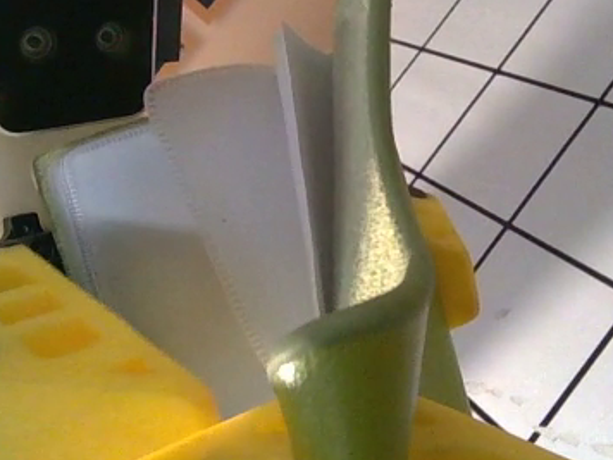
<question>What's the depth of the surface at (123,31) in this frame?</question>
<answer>The z-distance from the camera to the surface at (123,31) is 167 millimeters.</answer>
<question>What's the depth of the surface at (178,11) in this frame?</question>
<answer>The z-distance from the camera to the surface at (178,11) is 178 millimeters.</answer>
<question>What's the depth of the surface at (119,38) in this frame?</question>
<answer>The z-distance from the camera to the surface at (119,38) is 167 millimeters.</answer>
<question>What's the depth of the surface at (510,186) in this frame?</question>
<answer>The z-distance from the camera to the surface at (510,186) is 446 millimeters.</answer>
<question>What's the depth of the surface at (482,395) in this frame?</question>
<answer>The z-distance from the camera to the surface at (482,395) is 390 millimeters.</answer>
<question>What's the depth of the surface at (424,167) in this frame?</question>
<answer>The z-distance from the camera to the surface at (424,167) is 516 millimeters.</answer>
